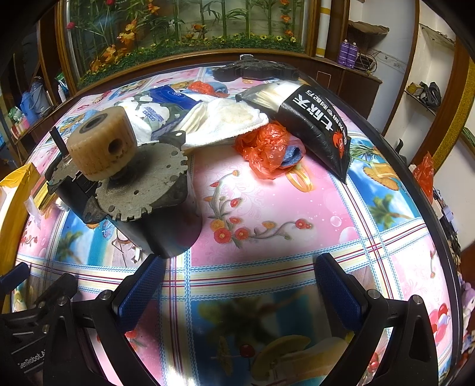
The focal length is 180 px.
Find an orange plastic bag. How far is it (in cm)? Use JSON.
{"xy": [267, 148], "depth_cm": 14.2}
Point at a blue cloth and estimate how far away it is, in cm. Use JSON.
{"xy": [292, 156], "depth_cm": 14.3}
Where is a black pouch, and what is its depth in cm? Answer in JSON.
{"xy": [321, 119], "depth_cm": 13.9}
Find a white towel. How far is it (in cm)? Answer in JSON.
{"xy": [226, 122], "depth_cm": 13.3}
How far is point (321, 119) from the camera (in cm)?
13.9
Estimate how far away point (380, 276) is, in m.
0.10
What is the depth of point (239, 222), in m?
0.13
